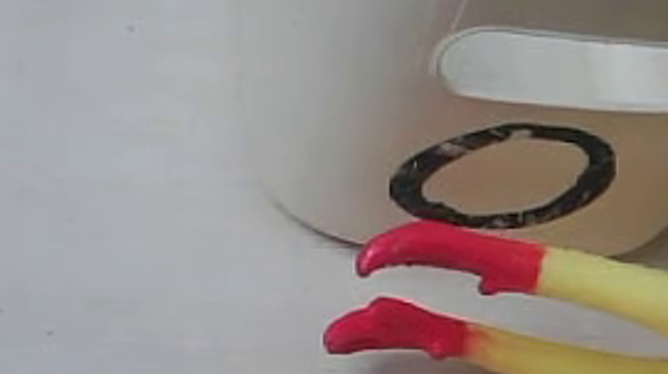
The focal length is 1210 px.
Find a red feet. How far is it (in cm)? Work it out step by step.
Pixel: (509, 264)
Endpoints: (368, 243), (538, 270)
Apparent size = √((538 − 368)² + (270 − 243)²) = 172 px
Physical size ≈ 4.4 cm
Depth = focal length × physical size / apparent size = 1210 × 4.4 / 172 = 31.0 cm
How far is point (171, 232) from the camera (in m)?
0.391
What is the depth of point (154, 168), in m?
0.405
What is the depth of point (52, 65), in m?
0.423
